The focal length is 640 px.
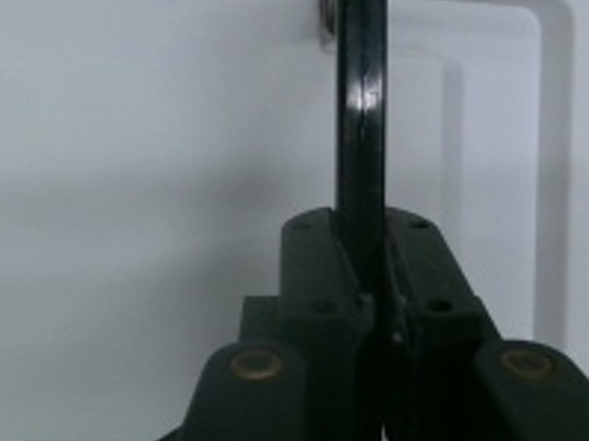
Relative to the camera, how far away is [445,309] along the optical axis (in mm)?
82

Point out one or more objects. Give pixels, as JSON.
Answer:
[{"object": "thin black handle", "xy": [359, 90]}]

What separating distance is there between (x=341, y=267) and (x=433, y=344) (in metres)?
0.018

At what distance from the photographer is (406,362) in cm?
8.1

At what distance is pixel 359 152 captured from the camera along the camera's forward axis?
0.310 ft

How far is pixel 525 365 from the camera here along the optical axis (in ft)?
0.242

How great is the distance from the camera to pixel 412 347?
0.080 m

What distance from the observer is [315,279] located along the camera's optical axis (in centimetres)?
8.8

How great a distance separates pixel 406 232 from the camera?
0.104 meters

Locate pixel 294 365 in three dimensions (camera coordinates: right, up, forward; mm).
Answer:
(0, -16, 73)

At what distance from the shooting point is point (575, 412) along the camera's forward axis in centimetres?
6.5

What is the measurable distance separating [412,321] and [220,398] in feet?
0.088

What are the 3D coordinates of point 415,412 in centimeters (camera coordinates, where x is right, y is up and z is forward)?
(1.5, -2.4, 8.0)
